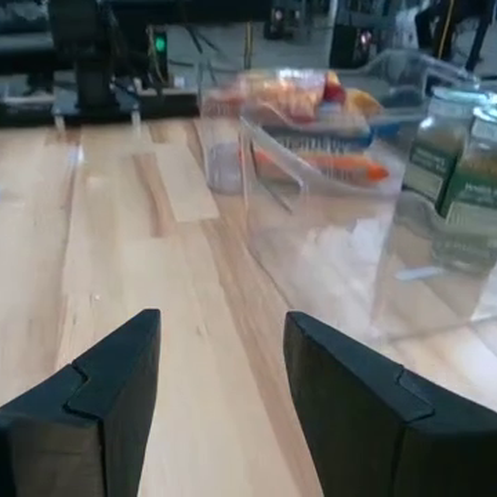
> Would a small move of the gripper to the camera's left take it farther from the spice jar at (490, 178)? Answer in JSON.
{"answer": "yes"}
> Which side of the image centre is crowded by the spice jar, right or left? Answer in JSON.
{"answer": "right"}
